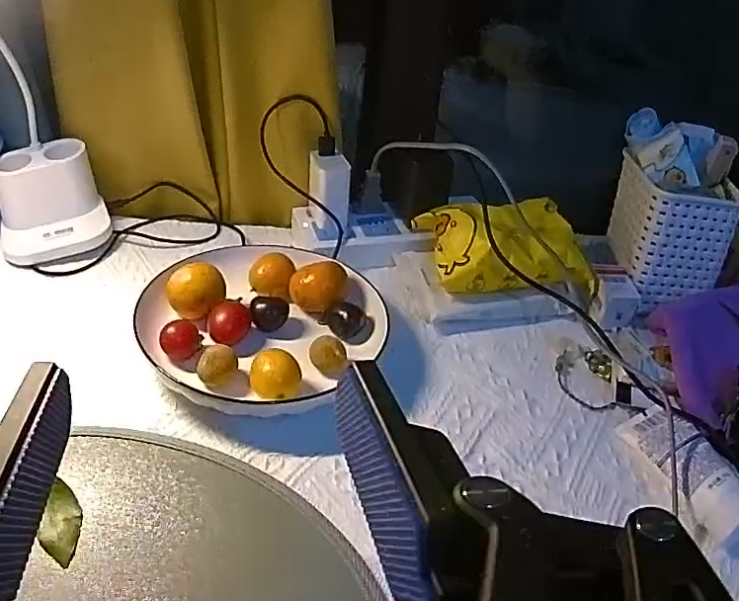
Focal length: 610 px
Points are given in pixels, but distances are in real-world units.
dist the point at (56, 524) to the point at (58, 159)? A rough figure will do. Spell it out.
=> Thirty-six centimetres
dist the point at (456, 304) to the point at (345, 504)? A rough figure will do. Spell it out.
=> Nineteen centimetres
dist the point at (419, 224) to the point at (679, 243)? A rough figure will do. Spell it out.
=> Twenty-three centimetres
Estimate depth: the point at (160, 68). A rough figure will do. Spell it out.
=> Forty-six centimetres
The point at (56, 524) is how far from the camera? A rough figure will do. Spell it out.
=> Twenty-eight centimetres
